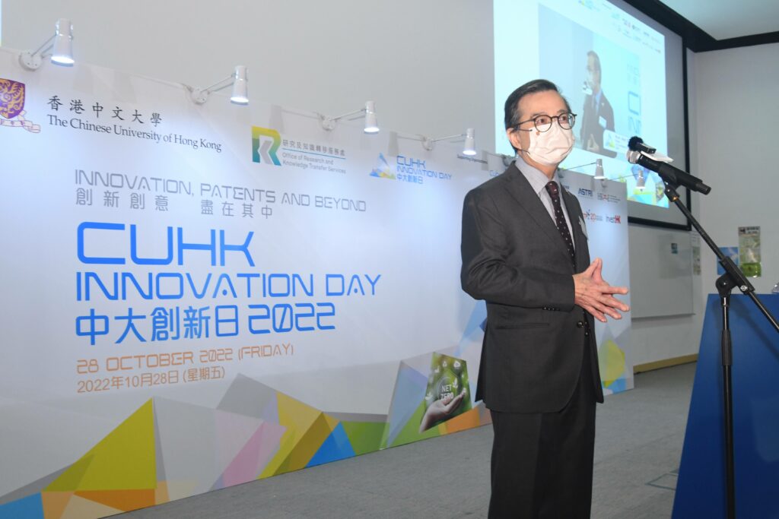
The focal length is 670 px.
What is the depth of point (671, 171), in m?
2.006
